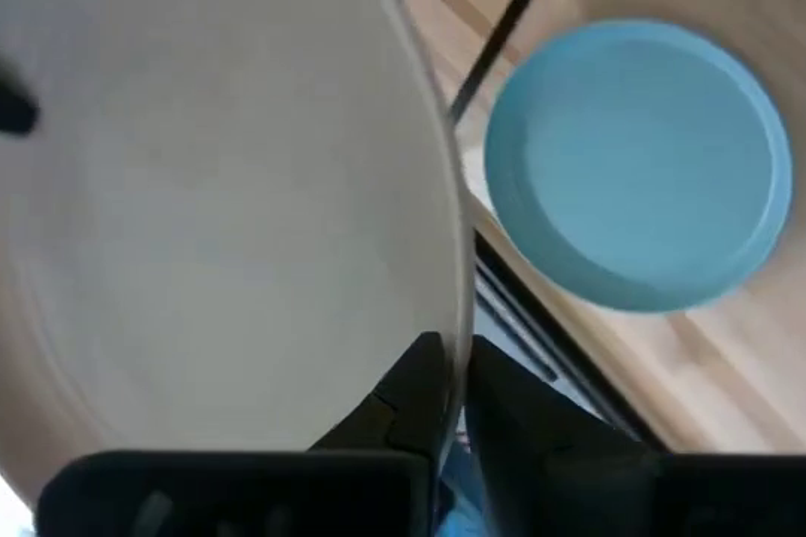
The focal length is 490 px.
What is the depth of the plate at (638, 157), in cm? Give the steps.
Physical size ≈ 18.1 cm
Edges: (485, 166), (791, 166)
Apparent size = 791 - 485 = 306 px
Distance from the camera = focal length × physical size / apparent size = 490 × 18.1 / 306 = 29.0 cm
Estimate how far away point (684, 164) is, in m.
0.28
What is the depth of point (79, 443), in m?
0.17
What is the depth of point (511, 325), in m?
0.43
